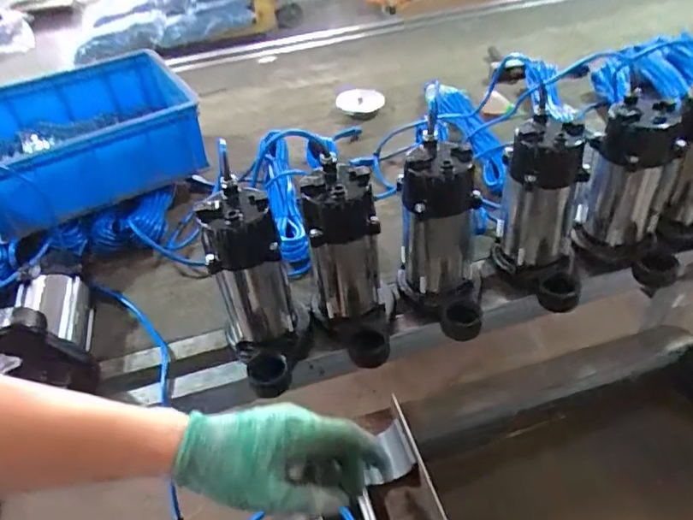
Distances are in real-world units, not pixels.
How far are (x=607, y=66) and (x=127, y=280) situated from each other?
112.8 cm

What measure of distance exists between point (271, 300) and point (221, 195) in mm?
148

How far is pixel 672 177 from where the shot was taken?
76.9 centimetres

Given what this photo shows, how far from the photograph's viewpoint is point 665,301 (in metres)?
0.94

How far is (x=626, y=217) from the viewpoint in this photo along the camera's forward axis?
0.79m

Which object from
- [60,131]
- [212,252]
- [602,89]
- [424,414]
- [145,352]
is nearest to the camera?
[212,252]

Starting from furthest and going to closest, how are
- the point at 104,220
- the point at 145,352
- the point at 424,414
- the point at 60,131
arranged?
the point at 60,131 > the point at 104,220 > the point at 145,352 > the point at 424,414

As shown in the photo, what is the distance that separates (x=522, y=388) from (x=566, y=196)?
0.27 meters

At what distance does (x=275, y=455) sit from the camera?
1.323 ft

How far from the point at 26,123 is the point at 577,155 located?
3.443 feet

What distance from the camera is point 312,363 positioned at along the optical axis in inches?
29.34

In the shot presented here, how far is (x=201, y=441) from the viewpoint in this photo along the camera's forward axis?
1.331ft

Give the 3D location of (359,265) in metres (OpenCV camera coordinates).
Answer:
(0.018, 0.007, 0.719)

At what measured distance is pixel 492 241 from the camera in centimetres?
85.7

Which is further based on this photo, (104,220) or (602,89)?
(602,89)

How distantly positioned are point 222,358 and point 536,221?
488mm

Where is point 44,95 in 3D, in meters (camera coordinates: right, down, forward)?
(-0.624, -0.341, 1.106)

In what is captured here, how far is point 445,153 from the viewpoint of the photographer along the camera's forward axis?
703 mm

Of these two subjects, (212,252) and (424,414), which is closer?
(212,252)

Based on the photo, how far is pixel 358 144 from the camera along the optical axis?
1.19m

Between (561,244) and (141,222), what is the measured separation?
684 millimetres

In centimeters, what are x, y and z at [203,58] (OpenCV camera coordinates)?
(-43.4, -61.0, 161.8)

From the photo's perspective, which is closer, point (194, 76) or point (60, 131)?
point (60, 131)
